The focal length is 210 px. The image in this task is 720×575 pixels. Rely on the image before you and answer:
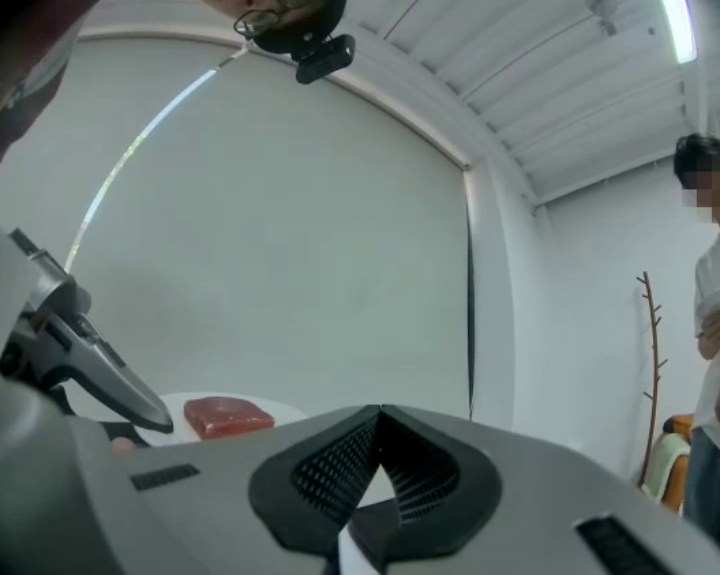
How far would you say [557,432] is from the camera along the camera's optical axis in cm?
97.7

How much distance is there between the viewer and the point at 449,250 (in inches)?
44.08

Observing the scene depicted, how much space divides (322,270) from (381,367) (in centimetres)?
41.7

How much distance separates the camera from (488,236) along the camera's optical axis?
1.155 metres

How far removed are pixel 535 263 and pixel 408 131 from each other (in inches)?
54.36

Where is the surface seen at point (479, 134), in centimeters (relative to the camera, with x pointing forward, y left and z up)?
(126.8, -88.9, 122.0)

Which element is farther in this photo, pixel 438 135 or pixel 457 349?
pixel 438 135

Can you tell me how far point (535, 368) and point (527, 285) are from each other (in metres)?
0.533

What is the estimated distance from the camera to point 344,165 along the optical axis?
2.903 feet

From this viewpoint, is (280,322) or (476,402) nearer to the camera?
(280,322)

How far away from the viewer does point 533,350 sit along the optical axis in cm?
96.9

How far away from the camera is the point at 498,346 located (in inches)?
35.67

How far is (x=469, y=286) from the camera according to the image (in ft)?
3.742

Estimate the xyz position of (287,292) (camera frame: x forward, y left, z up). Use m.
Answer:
(0.650, 0.233, -0.013)

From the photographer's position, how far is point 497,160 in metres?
1.409

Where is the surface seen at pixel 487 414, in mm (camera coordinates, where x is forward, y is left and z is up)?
(815, -637, -642)

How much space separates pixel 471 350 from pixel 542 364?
0.616 meters

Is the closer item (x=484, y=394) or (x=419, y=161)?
(x=484, y=394)

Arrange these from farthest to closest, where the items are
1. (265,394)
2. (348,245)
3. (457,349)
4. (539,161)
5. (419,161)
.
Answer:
1. (539,161)
2. (419,161)
3. (457,349)
4. (348,245)
5. (265,394)

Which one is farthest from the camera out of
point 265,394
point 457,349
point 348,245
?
point 457,349

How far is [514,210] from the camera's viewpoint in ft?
4.364

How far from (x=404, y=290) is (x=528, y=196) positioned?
1949mm

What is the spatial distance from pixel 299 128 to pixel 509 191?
5.312 ft
